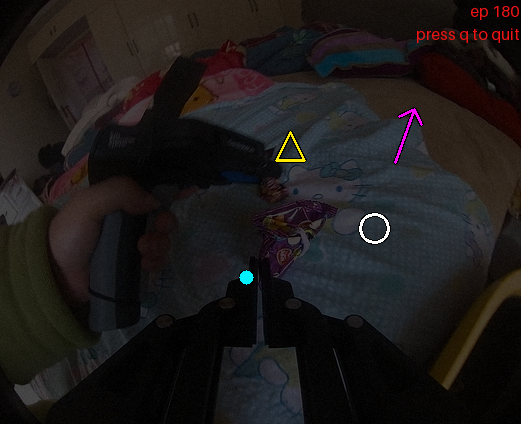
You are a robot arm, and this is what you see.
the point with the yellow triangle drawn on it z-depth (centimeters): 24.8
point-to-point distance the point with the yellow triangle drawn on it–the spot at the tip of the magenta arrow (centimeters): 33.2
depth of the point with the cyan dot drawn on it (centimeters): 10.1
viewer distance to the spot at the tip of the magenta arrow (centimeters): 28.9
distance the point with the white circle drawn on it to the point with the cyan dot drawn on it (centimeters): 12.4
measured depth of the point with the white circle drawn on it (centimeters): 15.7
